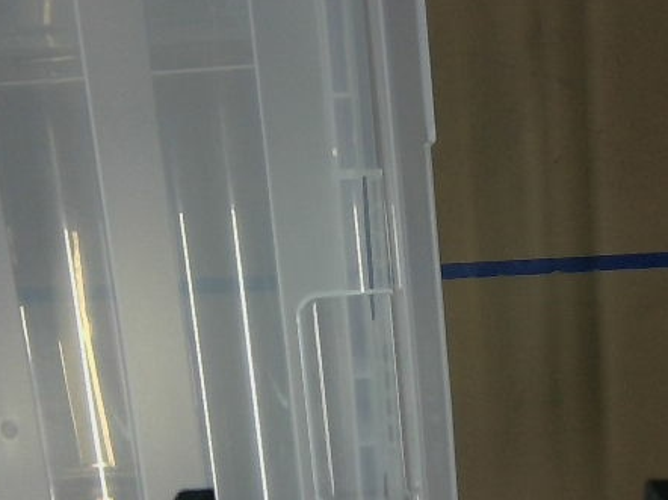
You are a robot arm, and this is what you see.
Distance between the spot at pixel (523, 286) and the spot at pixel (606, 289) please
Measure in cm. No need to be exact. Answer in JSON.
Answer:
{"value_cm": 5}
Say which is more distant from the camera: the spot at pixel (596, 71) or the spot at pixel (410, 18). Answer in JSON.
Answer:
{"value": "spot at pixel (596, 71)"}
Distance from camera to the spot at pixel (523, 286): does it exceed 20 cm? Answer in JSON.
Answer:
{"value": true}
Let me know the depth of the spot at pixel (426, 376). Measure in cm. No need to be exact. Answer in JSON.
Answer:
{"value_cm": 27}
